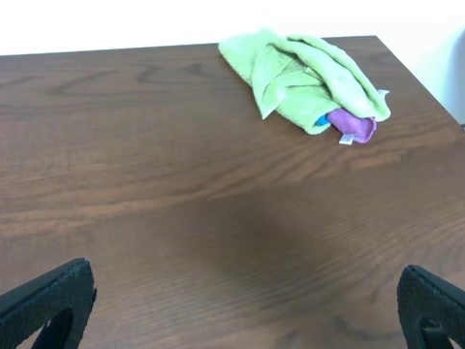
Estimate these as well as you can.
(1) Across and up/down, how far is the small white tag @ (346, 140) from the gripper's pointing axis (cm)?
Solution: 15.9 right and 8.7 down
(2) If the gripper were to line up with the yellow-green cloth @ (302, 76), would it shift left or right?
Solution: right
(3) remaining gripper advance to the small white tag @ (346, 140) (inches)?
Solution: 15.8
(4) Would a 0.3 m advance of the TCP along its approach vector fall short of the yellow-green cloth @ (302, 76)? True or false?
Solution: True
